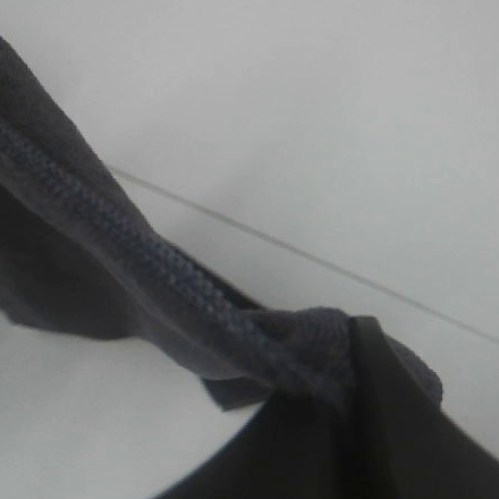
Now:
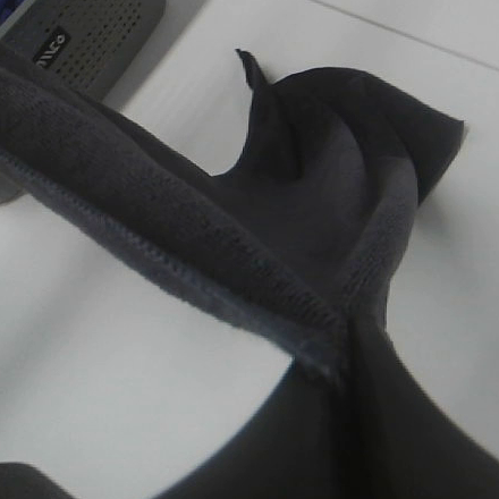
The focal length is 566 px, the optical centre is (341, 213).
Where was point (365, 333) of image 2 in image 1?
on the gripper
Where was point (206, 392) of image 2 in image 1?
out of view
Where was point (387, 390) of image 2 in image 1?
on the gripper
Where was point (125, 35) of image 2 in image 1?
out of view
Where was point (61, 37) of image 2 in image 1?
out of view
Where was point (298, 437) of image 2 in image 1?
on the gripper
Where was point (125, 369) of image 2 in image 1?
out of view
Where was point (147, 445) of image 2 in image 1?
out of view
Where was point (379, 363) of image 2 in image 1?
on the gripper
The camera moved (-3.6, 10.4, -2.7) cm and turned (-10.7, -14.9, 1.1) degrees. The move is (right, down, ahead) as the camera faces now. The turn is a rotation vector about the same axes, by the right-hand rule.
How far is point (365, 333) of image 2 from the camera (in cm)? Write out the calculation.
In image 1: it moves with the camera, so can't triangulate
Depth ≈ 10.7 cm
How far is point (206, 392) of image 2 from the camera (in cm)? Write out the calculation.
In image 1: out of view, so can't triangulate
Depth ≈ 51.6 cm
